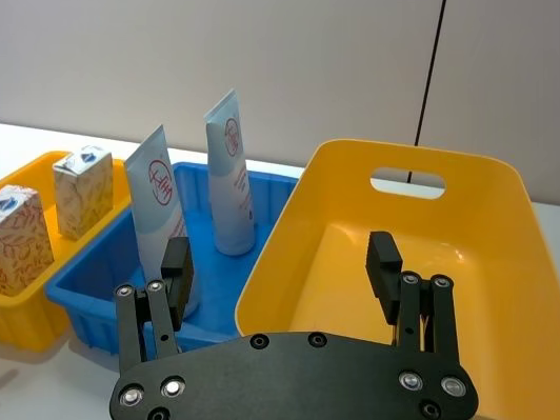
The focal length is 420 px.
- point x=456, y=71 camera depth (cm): 48
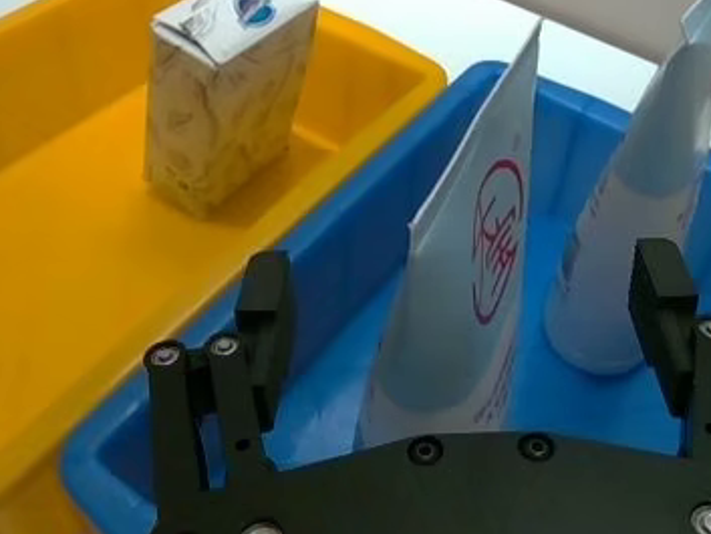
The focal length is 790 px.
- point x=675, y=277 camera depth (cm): 16
